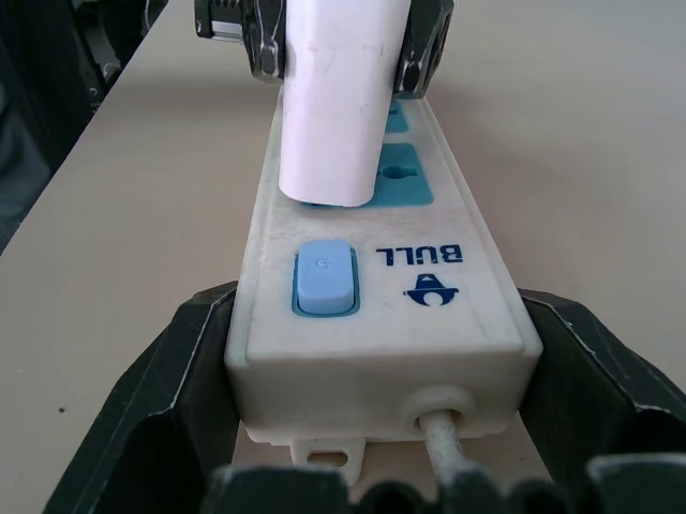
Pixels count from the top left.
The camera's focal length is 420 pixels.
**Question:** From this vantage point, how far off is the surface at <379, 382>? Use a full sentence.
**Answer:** The range from the camera to the surface at <379, 382> is 7.4 cm.

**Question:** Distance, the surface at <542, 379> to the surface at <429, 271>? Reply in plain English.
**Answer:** Straight-line distance, the surface at <542, 379> to the surface at <429, 271>: 2.8 cm.

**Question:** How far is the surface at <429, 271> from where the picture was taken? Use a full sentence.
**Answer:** The surface at <429, 271> has a depth from the camera of 8.5 cm.

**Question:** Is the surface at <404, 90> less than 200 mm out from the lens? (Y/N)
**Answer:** Y.

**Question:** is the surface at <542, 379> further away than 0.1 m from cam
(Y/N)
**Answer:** N.

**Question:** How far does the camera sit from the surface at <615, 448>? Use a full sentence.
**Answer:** The range from the camera to the surface at <615, 448> is 6.1 cm.

